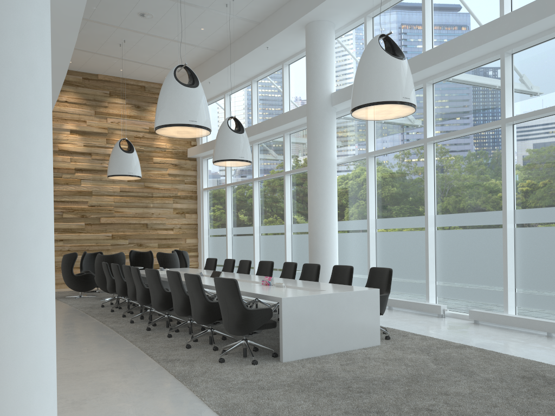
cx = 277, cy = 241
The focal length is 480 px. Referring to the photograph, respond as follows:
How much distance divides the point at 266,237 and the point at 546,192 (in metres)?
8.08

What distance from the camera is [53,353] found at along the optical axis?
9.77 feet

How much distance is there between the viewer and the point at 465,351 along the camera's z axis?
579cm

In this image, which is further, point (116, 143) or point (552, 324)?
point (116, 143)

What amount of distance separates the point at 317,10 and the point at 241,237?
7146 millimetres

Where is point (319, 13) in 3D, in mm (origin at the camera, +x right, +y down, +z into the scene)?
(885, -4806, 10124)

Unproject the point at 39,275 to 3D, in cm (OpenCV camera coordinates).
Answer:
(-140, 20, 283)

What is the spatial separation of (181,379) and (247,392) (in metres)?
0.83

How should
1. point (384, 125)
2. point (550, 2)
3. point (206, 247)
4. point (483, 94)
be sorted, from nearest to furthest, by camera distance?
point (550, 2), point (483, 94), point (384, 125), point (206, 247)

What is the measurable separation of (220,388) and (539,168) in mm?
5647

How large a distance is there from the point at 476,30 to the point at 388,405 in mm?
6093

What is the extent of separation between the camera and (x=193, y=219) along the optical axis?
16761mm

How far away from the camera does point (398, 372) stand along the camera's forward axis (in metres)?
4.91

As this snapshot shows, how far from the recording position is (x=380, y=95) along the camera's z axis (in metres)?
6.09

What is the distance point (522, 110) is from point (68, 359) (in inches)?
286

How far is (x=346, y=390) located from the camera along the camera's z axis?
4.38 metres

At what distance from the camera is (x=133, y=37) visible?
12488 mm

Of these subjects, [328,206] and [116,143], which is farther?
[116,143]

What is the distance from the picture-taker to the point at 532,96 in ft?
23.5

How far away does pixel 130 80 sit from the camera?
15.6 m

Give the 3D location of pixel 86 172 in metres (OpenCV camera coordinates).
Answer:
(-5.96, -2.14, 14.98)

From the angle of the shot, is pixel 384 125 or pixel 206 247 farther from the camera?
pixel 206 247

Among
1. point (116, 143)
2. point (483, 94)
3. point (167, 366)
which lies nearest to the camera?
point (167, 366)
